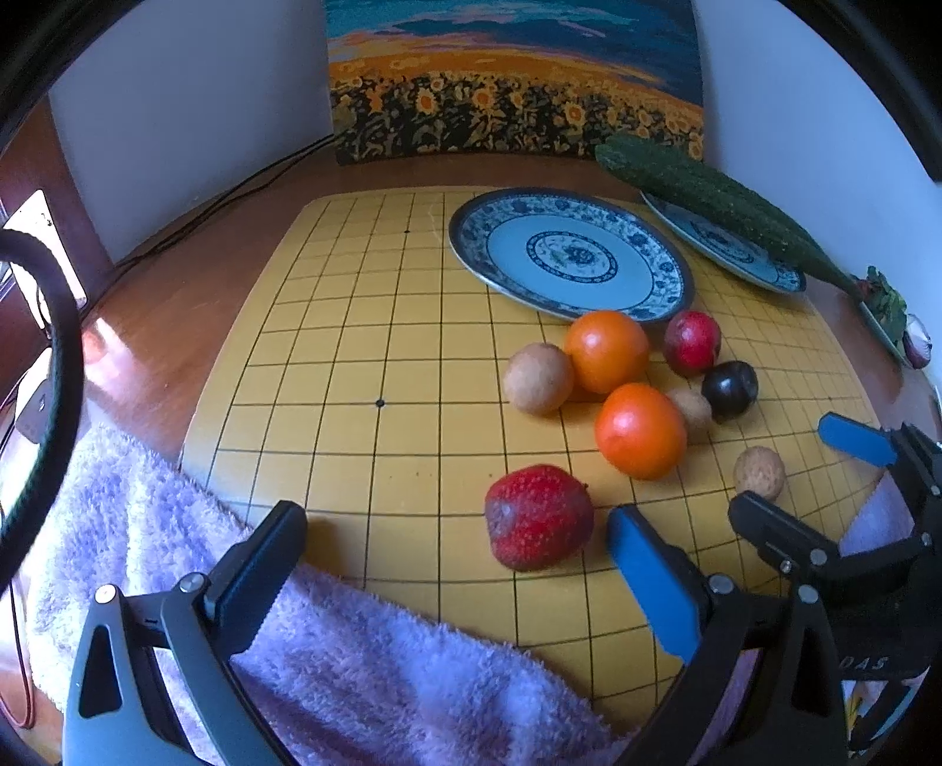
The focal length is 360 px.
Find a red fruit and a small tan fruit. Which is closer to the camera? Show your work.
Red fruit: at (537, 511), depth ~ 8.7 cm
Small tan fruit: at (537, 376), depth ~ 12.2 cm
Compare the depths: 8.7 < 12.2
Answer: red fruit
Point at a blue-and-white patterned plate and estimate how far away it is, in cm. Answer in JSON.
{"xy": [564, 254], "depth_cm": 19.6}
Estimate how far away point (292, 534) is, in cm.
9.4
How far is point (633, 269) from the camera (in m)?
0.190
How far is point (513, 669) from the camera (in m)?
0.082
